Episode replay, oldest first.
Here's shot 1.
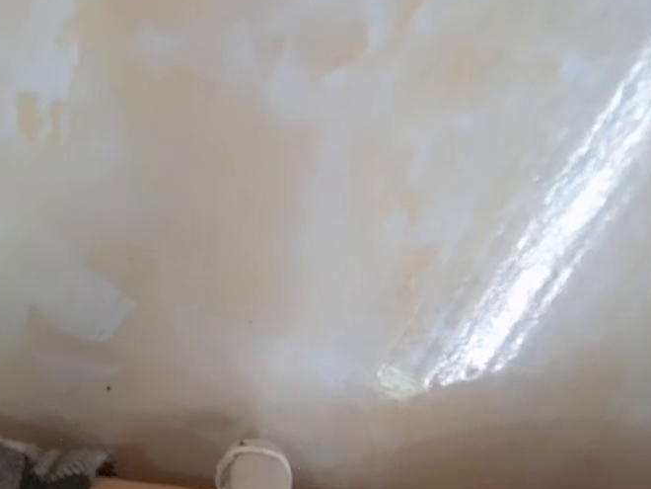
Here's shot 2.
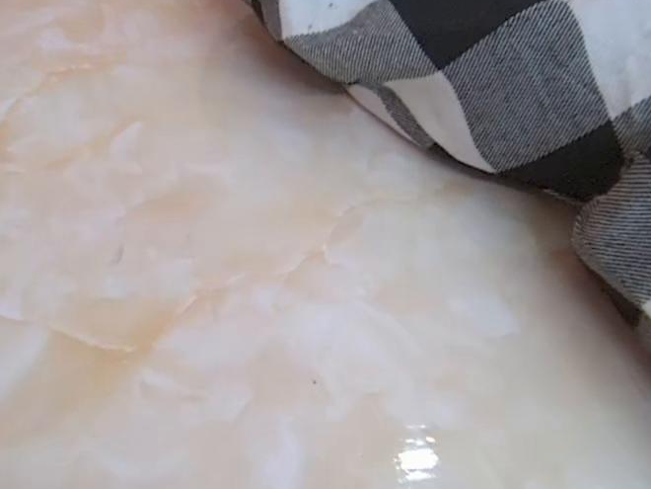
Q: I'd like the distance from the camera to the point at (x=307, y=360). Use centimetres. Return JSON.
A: {"result_cm": 19.3}
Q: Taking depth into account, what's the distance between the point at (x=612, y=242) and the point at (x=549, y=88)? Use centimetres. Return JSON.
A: {"result_cm": 4.7}
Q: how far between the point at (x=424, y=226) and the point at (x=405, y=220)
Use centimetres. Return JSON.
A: {"result_cm": 0.6}
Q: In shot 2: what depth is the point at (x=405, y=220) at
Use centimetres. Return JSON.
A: {"result_cm": 23.4}
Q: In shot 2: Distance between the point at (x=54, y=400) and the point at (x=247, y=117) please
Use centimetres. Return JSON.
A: {"result_cm": 12.8}
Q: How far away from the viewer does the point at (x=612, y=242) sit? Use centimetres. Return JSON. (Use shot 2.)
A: {"result_cm": 20.3}
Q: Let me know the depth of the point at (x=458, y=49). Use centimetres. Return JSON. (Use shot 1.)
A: {"result_cm": 10.8}
